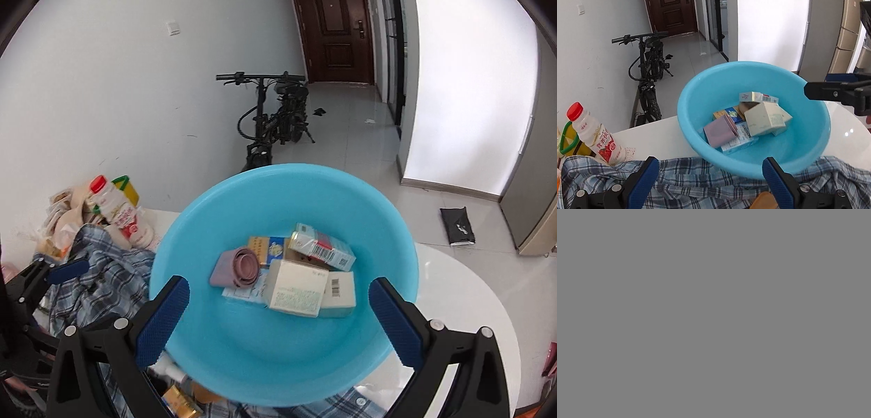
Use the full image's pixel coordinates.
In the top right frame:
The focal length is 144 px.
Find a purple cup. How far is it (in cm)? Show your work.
Location: (720, 132)
Endpoints: (713, 120), (727, 143)
Span in the image = sqrt((727 - 713)^2 + (143 - 120)^2) = 27 px
Physical span: about 5.9 cm
Depth = focal length * physical span / span in the image = 144 * 5.9 / 27 = 31.5 cm
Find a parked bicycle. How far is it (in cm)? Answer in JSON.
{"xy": [648, 72], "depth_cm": 120.4}
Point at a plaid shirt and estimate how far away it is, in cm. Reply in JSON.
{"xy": [687, 190], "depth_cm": 24.9}
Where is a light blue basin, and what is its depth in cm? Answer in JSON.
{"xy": [805, 147], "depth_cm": 22.0}
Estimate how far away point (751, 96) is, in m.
0.309
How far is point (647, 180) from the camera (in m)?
0.087
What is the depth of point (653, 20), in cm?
285.8
